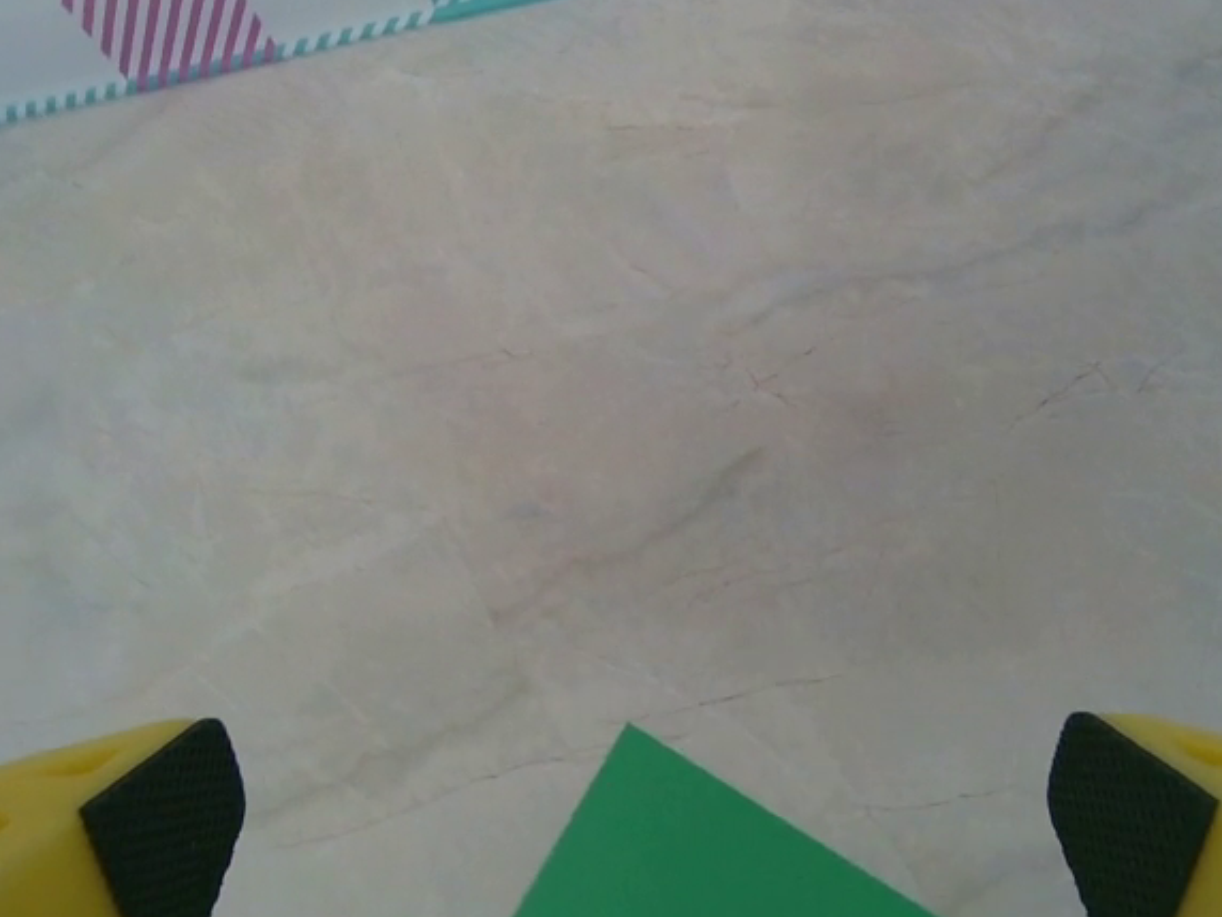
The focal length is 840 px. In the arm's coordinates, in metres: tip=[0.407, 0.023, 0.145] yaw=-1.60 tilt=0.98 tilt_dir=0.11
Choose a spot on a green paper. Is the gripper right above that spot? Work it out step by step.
Green paper: pixel (671, 862)
Where the gripper would land: (751, 844)
Error right in the image ≈ -0.020 m
Error up in the image ≈ -0.004 m
Image right, in the arm's axes = (cos(yaw), sin(yaw)) = (cos(-1.60), sin(-1.60)) = (-0.029, -1.000)
Image up, in the arm's axes = (-sin(yaw), cos(yaw)) = (1.000, -0.029)
Move = error right × image right + error up × image up = -0.020 × (-0.029, -1.000) + (-0.004) × (1.000, -0.029) = (-0.003, 0.020) m
New position = tip + move = (0.407, 0.023) + (-0.003, 0.020) = (0.404, 0.043) m
Length of the move = √((-0.003)² + 0.020²) = 0.02022 m
Lined up (within 0.02 m)? 0.02022 ≥ 0.02, so no
